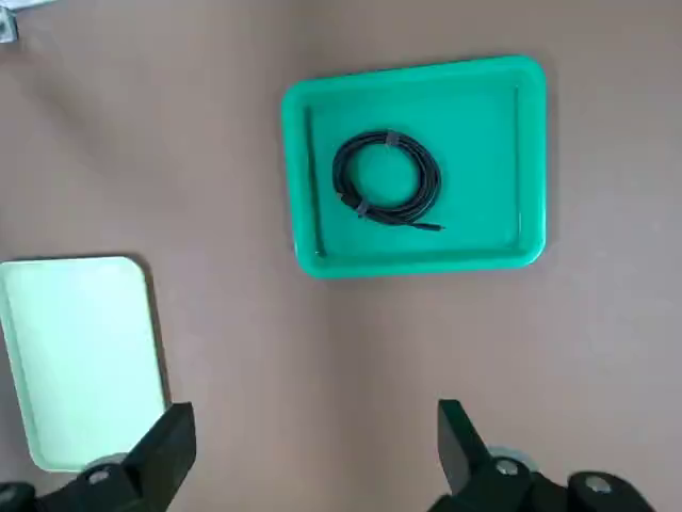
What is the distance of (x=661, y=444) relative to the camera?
590 mm

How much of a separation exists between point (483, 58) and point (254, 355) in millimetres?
536

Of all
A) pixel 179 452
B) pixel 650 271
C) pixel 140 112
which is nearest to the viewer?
pixel 179 452

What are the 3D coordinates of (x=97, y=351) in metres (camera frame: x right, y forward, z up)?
(-0.405, 0.678, -0.155)

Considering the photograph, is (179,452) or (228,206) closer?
(179,452)

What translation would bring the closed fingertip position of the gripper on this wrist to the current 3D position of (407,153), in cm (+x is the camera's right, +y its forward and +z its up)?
(9.6, 39.8, 19.5)

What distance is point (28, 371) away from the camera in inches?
27.66

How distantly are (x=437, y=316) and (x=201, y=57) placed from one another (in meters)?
0.50

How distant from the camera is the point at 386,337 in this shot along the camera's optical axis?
0.61 meters

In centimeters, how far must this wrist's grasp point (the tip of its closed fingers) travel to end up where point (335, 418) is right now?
53.3

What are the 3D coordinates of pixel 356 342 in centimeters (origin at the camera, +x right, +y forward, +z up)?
(2.1, 62.3, -12.8)

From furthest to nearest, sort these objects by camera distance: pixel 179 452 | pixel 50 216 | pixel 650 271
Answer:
1. pixel 50 216
2. pixel 650 271
3. pixel 179 452

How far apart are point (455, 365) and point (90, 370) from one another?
59.6 centimetres

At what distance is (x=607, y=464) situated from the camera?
23.86 inches

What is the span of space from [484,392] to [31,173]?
30.50 inches

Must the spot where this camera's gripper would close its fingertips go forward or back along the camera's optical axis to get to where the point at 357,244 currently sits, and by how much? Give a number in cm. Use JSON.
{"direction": "forward", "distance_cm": 44.1}

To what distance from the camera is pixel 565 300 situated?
0.57 meters

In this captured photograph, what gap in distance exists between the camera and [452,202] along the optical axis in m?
0.57

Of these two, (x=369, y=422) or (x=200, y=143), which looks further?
(x=369, y=422)

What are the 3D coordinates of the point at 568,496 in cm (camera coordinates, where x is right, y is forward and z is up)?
(5.1, 9.2, -5.4)

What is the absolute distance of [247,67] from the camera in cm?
57.1

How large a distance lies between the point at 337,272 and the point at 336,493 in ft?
1.24

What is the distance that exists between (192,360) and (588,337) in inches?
23.54

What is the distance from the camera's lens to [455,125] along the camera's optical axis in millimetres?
550

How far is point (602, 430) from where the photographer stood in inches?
23.53

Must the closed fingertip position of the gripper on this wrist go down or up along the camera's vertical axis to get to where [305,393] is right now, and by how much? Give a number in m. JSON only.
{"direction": "down", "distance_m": 0.158}

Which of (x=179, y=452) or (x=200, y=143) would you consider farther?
(x=200, y=143)
